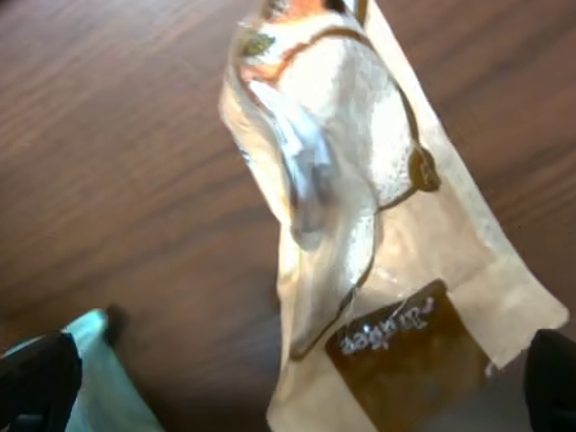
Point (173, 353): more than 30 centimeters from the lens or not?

No

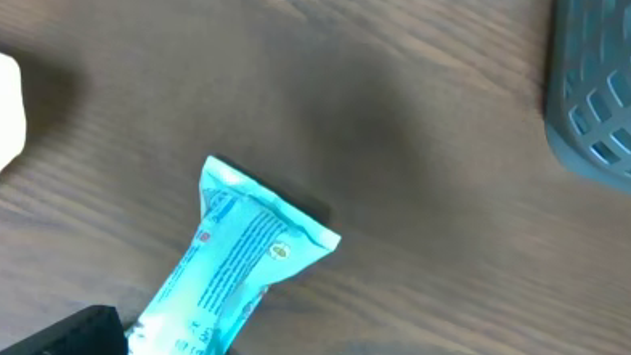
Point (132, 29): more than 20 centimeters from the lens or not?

Yes

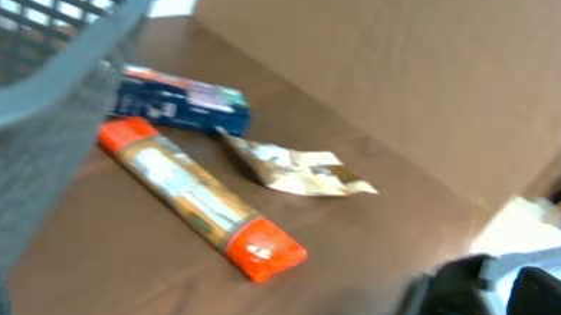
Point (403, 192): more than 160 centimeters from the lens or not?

No

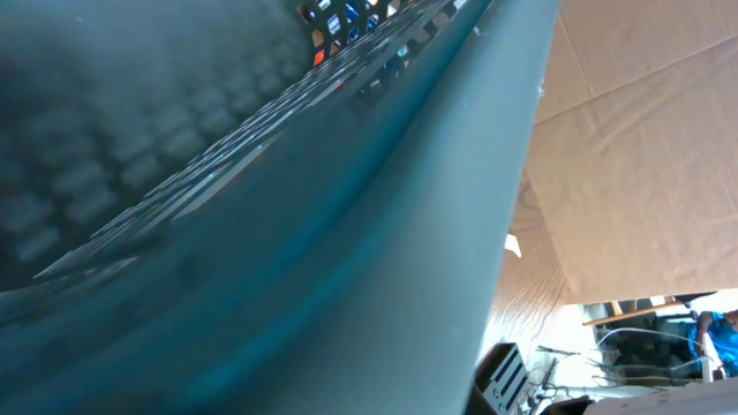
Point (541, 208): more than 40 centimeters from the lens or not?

Yes

